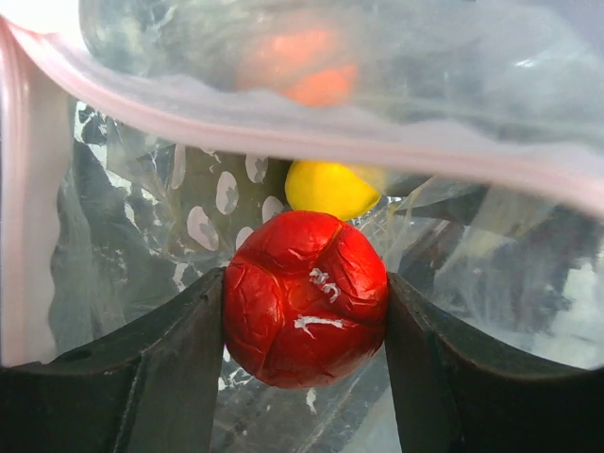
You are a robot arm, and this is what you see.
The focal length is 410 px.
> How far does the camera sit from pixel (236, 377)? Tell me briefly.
The scene depth at pixel (236, 377) is 0.297 metres.
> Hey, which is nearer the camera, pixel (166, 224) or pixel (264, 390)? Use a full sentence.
Between pixel (166, 224) and pixel (264, 390), the one that comes first in depth is pixel (166, 224).
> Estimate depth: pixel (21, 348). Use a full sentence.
The estimated depth of pixel (21, 348) from the camera is 0.196 metres.
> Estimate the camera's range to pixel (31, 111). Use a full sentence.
From the viewpoint of this photo, pixel (31, 111) is 0.189 metres away.
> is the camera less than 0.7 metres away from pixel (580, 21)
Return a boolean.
true
